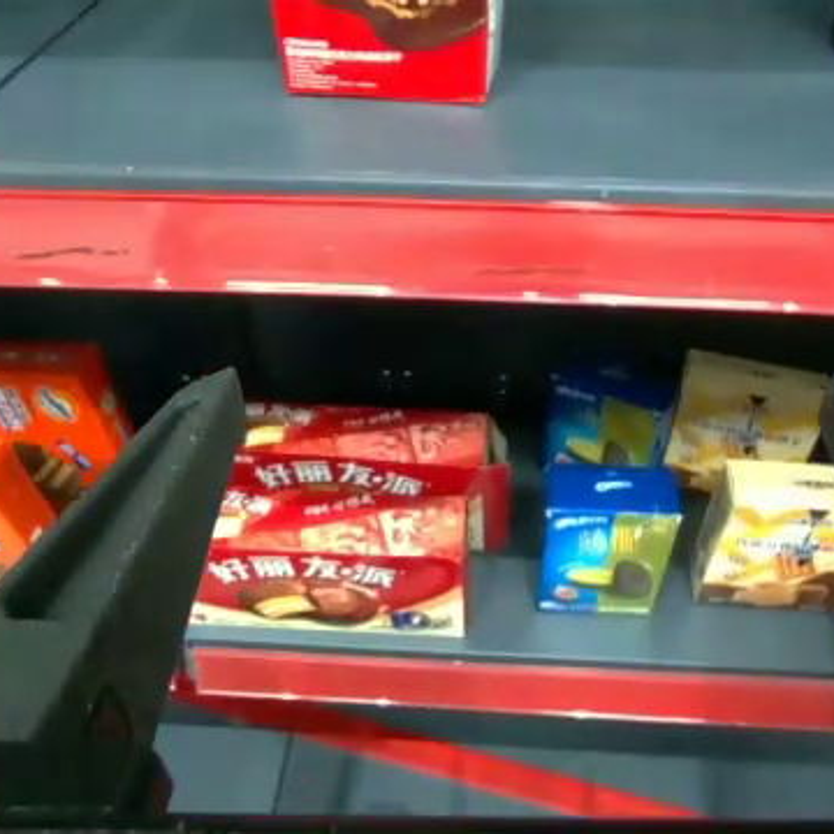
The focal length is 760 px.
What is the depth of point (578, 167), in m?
0.32
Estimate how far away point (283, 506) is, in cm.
59.2
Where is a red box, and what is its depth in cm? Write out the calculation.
Pixel: (364, 47)
Edges: (281, 52), (496, 52)
Apparent size = 496 - 281 = 215 px
Actual size ≈ 10.2 cm
Distance from the camera = focal length · actual size / apparent size = 760 · 10.2 / 215 = 36.1 cm
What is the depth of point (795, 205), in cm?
30.7
